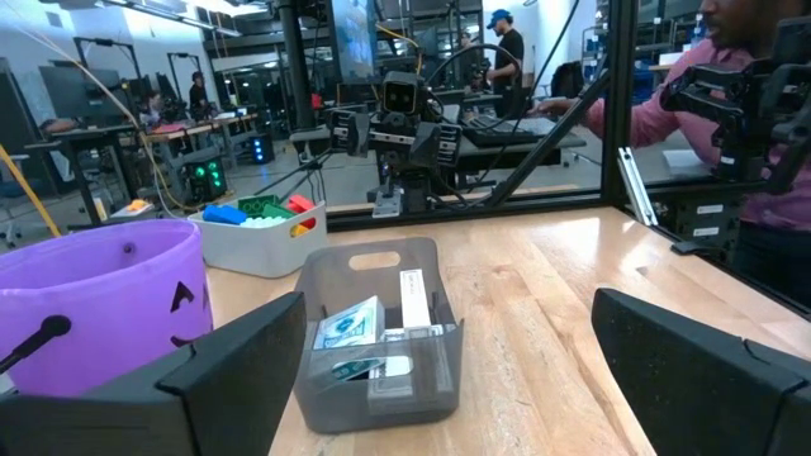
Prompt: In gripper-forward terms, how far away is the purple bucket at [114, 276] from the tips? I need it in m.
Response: about 0.17 meters

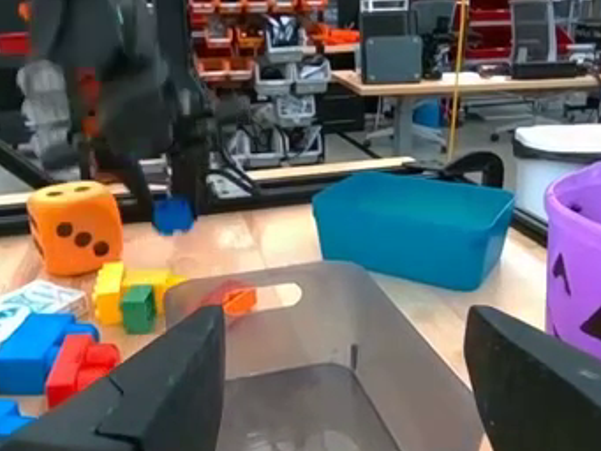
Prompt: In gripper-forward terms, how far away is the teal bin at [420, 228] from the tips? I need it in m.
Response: about 0.40 meters

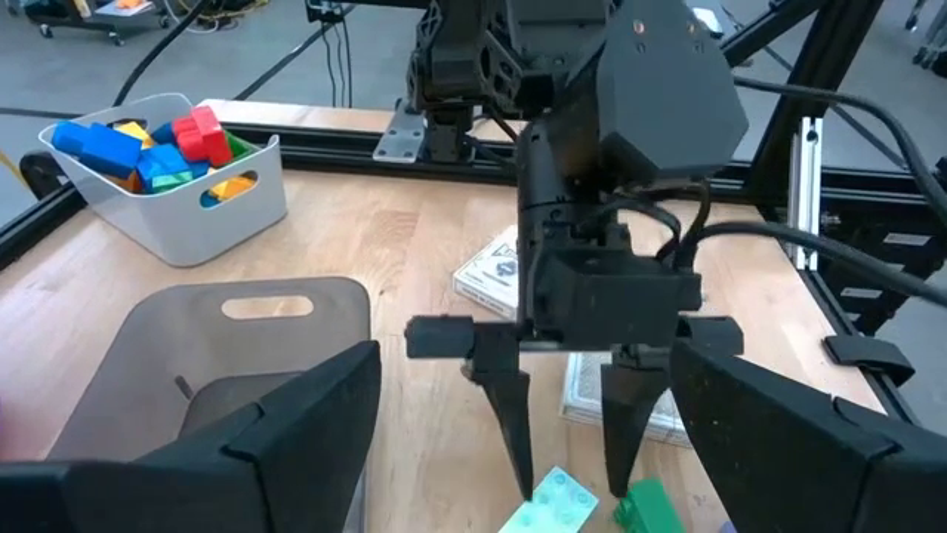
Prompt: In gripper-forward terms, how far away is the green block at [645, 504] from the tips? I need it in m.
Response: about 0.10 meters

